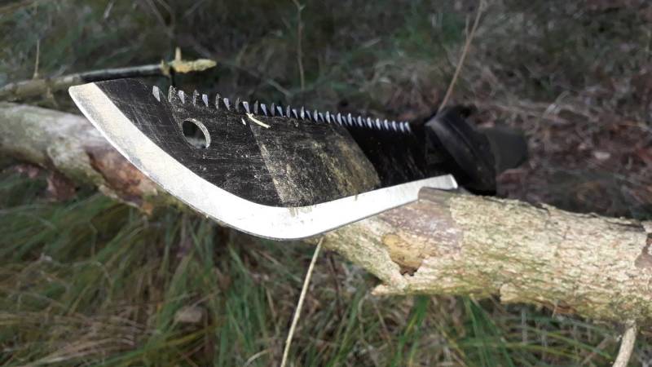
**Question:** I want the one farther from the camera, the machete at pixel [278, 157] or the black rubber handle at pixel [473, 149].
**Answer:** The black rubber handle

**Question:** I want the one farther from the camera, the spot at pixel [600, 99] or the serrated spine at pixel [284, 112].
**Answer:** The spot at pixel [600, 99]

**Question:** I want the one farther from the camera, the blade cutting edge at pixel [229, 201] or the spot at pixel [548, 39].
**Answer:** The spot at pixel [548, 39]

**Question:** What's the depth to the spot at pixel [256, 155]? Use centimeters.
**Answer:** About 35.7 cm

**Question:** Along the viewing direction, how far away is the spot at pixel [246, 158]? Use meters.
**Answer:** About 0.353 m

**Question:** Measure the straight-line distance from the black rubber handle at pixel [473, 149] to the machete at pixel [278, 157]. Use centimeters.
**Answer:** About 21.3 cm

